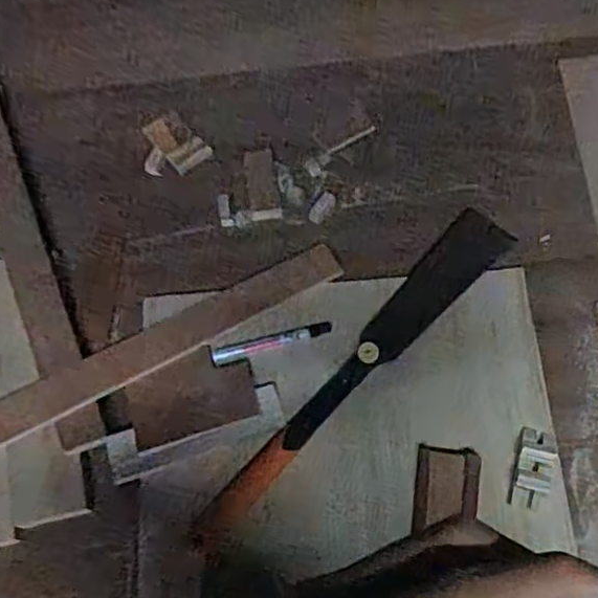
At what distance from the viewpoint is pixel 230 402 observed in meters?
0.76

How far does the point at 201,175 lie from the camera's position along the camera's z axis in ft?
3.11

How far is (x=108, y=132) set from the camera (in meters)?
0.98

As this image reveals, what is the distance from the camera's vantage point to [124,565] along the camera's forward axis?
0.72m

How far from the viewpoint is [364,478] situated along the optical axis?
70.9cm

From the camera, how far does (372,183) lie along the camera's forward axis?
0.94 metres

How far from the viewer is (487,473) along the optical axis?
686 millimetres

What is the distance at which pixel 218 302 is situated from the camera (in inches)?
32.57

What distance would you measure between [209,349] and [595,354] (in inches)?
19.00

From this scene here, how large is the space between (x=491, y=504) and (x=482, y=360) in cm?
18.1

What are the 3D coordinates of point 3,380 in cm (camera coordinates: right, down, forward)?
(-35.4, 11.2, 83.9)

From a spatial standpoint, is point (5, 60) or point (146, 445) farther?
point (5, 60)

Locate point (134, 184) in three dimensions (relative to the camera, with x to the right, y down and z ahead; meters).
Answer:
(-0.210, -0.139, 0.949)

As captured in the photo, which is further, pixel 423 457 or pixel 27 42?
pixel 27 42

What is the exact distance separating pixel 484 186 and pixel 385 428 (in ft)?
1.27

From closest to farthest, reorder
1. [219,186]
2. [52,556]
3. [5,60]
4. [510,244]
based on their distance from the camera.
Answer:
[52,556]
[510,244]
[219,186]
[5,60]

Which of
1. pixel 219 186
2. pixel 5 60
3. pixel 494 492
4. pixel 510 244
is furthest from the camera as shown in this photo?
pixel 5 60

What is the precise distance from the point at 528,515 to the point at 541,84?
65.2 cm

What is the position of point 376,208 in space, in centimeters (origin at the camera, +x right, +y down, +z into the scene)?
(11.4, -11.4, 90.1)

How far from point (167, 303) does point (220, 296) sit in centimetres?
6.7

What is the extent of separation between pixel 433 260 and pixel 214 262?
283 mm

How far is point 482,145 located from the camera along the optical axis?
0.95 metres

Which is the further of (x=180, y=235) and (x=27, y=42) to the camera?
(x=27, y=42)
